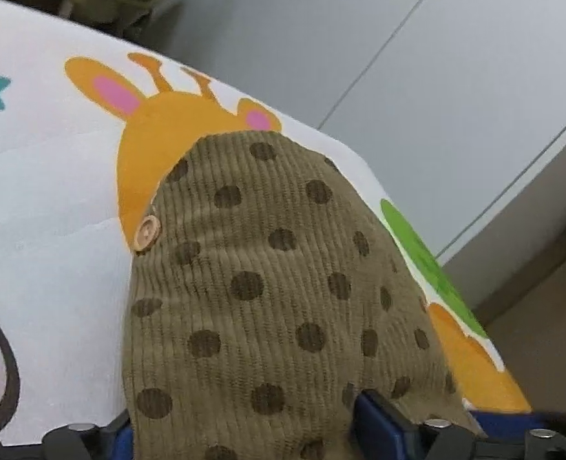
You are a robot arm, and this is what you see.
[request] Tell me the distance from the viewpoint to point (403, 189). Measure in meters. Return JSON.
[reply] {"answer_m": 0.865}
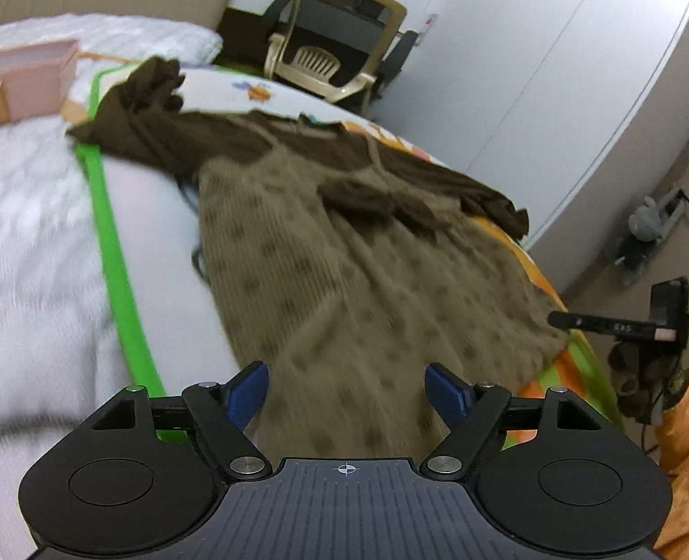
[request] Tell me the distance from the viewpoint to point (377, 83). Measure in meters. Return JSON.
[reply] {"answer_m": 1.131}
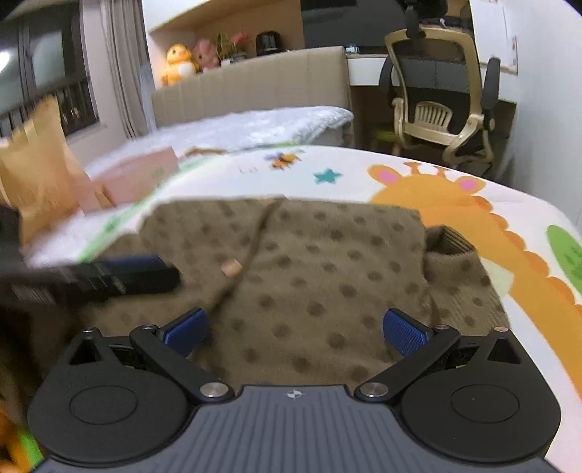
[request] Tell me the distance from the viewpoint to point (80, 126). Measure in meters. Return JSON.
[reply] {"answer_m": 1.718}
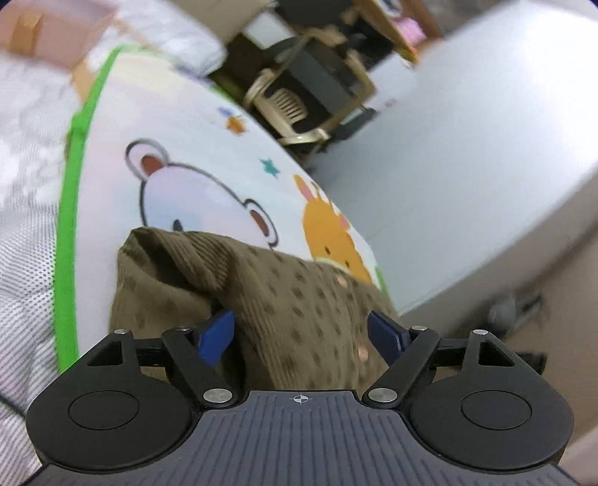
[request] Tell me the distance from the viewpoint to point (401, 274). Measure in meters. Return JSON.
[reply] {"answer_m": 1.023}
